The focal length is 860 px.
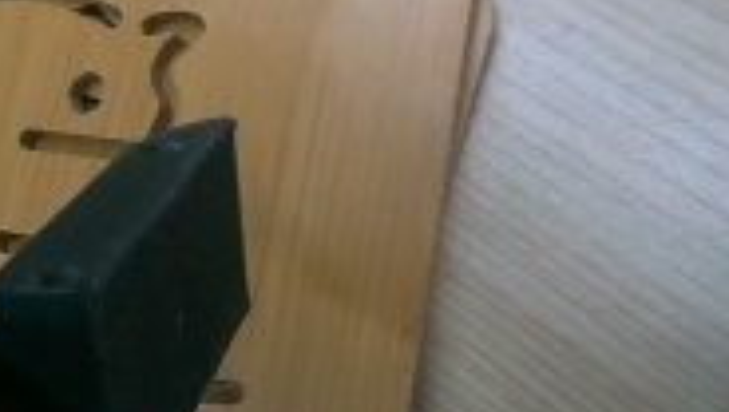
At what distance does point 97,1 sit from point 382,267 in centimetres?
6.0

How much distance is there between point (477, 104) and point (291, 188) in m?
0.029

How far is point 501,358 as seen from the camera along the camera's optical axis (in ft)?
0.383

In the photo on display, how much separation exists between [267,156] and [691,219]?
0.193ft

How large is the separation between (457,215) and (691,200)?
0.032 m

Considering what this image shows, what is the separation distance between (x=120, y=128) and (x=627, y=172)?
0.072m

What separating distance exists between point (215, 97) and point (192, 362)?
51mm

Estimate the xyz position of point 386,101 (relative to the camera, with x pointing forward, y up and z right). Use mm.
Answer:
(120, 15, 3)

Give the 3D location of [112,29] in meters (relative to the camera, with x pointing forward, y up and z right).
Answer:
(0.131, 0.026, -0.037)

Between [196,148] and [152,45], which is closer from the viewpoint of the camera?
[196,148]

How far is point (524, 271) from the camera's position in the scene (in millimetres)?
118

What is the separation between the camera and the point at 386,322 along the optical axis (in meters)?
0.116

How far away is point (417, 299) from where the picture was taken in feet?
0.382

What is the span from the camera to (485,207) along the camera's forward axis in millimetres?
120

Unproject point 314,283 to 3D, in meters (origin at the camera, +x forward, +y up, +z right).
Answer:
(0.119, -0.010, -0.006)

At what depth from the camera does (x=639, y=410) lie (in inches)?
4.37

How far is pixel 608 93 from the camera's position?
118 mm

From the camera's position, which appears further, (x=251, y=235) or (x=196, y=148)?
(x=251, y=235)

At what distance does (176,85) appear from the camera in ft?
0.416

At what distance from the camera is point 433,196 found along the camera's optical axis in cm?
11.7
